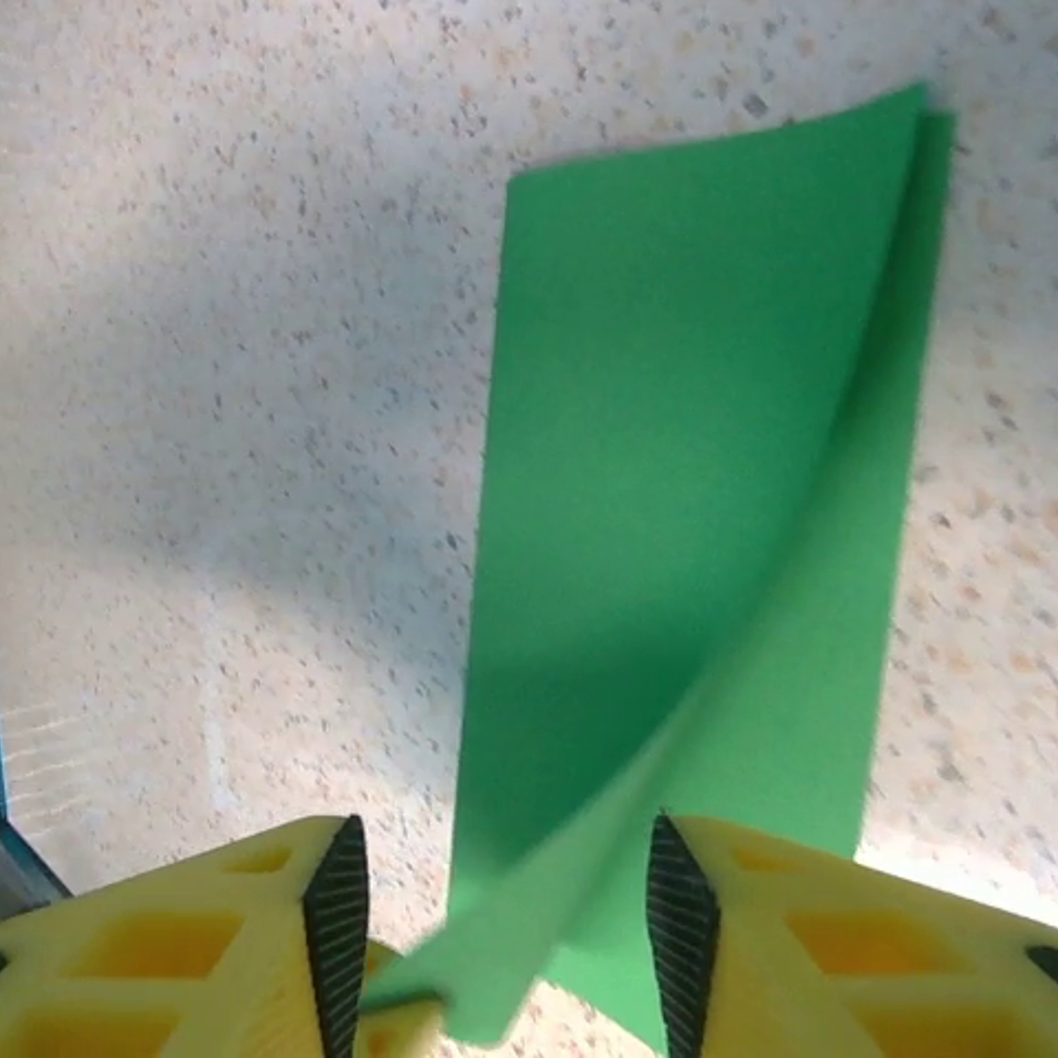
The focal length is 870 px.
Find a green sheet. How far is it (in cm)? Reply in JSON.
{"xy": [715, 307], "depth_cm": 16.6}
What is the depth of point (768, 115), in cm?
15.4
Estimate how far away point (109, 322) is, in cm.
38.8
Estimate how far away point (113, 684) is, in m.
0.437
